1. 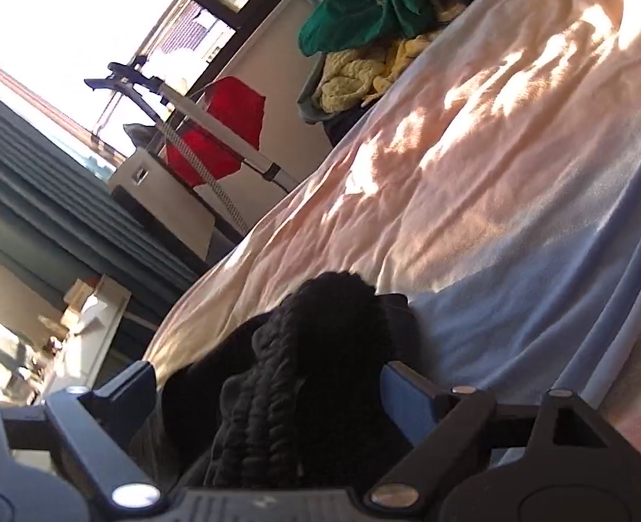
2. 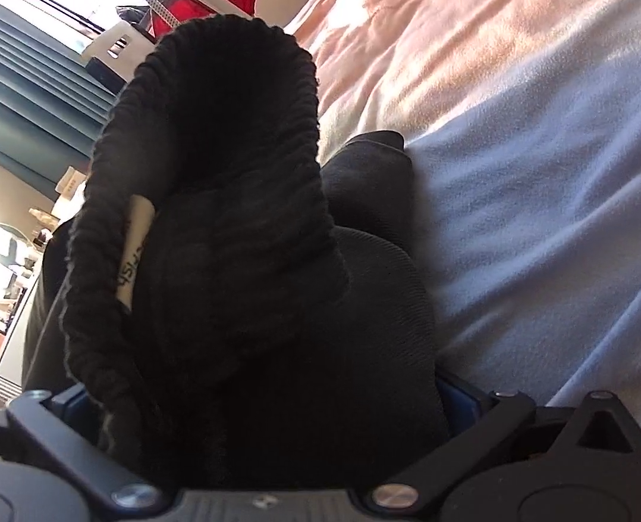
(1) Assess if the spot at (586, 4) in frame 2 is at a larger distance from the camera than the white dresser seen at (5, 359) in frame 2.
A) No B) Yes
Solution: A
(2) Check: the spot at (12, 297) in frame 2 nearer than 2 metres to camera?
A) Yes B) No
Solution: A
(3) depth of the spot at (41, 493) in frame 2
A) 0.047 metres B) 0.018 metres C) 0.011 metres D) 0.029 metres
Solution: A
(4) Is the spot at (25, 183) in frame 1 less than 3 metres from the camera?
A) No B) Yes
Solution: B
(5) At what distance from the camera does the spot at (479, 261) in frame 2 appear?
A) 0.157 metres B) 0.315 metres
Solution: A
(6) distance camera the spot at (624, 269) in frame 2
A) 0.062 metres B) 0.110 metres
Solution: B
